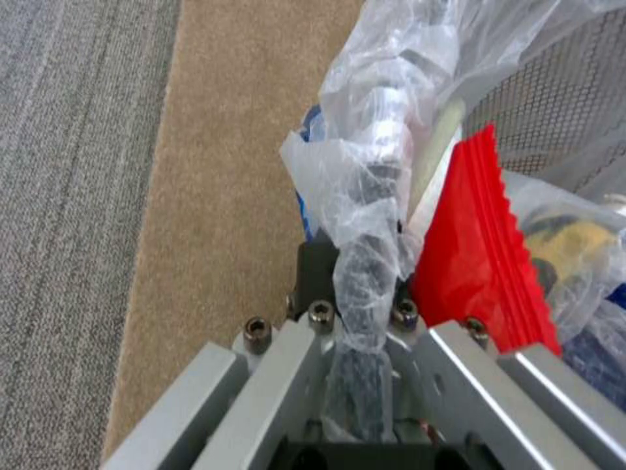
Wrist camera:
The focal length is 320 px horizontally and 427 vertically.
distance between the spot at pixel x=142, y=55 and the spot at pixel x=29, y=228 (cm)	25.2
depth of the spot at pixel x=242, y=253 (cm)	43.3
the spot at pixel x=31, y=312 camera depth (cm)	36.8
